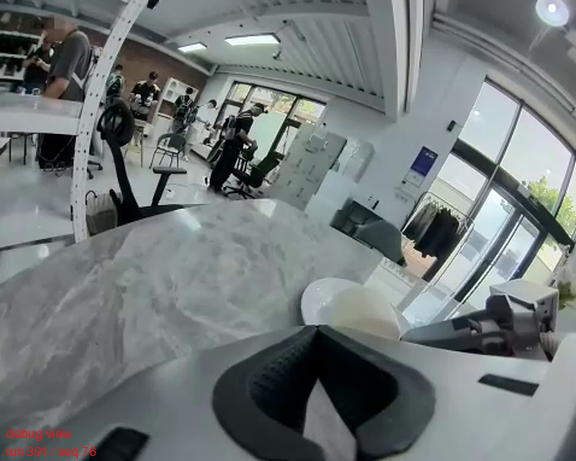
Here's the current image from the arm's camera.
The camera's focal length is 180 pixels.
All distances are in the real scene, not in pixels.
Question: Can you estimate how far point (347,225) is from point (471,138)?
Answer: Around 2.84 m.

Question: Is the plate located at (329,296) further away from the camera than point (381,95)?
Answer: No.

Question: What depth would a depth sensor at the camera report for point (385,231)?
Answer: Around 1.51 m.

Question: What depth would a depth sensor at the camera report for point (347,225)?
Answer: Around 3.10 m.

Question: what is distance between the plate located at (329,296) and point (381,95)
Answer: Around 3.77 m.

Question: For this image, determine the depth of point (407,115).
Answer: Around 2.49 m.

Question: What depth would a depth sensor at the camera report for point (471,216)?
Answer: Around 2.27 m.

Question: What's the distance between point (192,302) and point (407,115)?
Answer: Around 3.80 m.

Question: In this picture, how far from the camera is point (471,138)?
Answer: Around 2.08 m.

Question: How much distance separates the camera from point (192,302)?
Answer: Around 0.14 m.

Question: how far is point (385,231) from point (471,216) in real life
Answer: Around 2.46 m.

